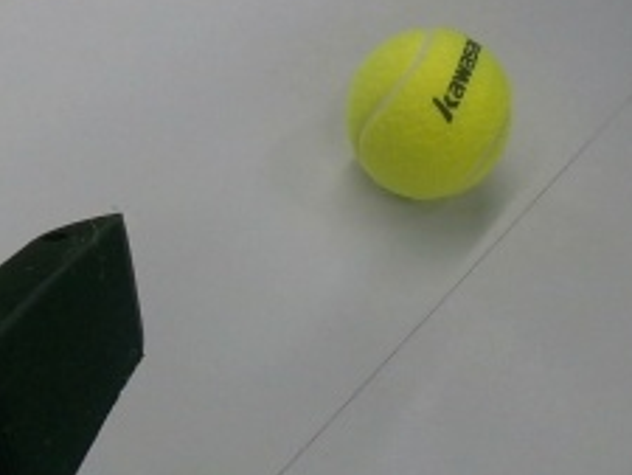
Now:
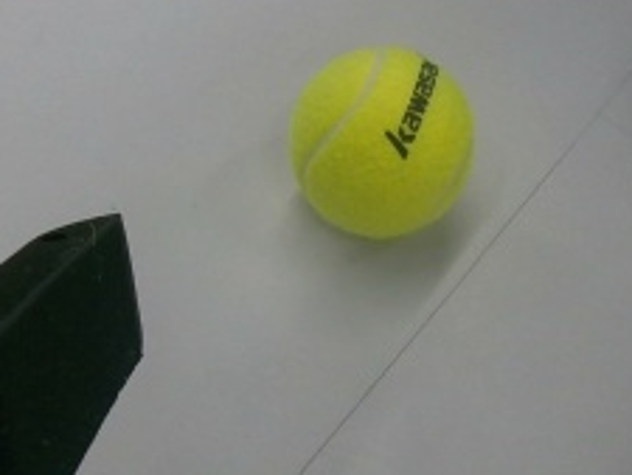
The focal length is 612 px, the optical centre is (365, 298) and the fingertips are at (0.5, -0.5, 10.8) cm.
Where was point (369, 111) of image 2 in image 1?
[418, 80]
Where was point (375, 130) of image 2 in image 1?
[424, 97]
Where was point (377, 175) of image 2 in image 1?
[425, 137]
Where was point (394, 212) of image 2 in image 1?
[439, 173]
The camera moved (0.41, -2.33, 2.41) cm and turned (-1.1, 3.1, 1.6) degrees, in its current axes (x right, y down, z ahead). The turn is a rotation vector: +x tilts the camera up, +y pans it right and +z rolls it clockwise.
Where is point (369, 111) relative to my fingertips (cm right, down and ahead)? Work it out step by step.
In image 1: (418, 80)
Lens distortion: small
Corrected for the turn = (418, 80) rotated by (1.1, -3.1, -1.6) degrees = (379, 66)
Parallax in y = 66 - 111 = -45 px
Pixels from centre = 66 - 298 = -232 px
Depth = (focal length × move down - pixels from centre × move ahead) / parallax = (612 × (-2.33) - (-232) × 2.41) / (-45) = (-1425.96 - (-559.12)) / (-45) = -866.84 / (-45) = 19.3 cm
Right of the camera = (x - centre x) × depth / focal length = (369 - 365) × 19.3 / 612 = 0.1 cm
Down from the camera = (y - centre y) × depth / focal length = (111 - 298) × 19.3 / 612 = -5.9 cm
From the fingertips = (right, down, depth) - fingertips = (0.1, -5.9, 19.3) - (0.5, -0.5, 10.8) = (-0.4, -5.4, 8.5) cm
Is that point where the fingertips would close? no
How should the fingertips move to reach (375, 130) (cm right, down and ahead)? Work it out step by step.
In image 1: (424, 97)
Lens distortion: small
Corrected for the turn = (424, 97) rotated by (1.1, -3.1, -1.6) degrees = (385, 84)
Parallax in y = 84 - 130 = -46 px
Pixels from centre = 84 - 298 = -214 px
Depth = (focal length × move down - pixels from centre × move ahead) / parallax = (612 × (-2.33) - (-214) × 2.41) / (-46) = (-1425.96 - (-515.74)) / (-46) = -910.22 / (-46) = 19.8 cm
Right of the camera = (x - centre x) × depth / focal length = (375 - 365) × 19.8 / 612 = 0.3 cm
Down from the camera = (y - centre y) × depth / focal length = (130 - 298) × 19.8 / 612 = -5.4 cm
From the fingertips = (right, down, depth) - fingertips = (0.3, -5.4, 19.8) - (0.5, -0.5, 10.8) = (-0.2, -4.9, 9.0) cm
Is that point where the fingertips would close? no
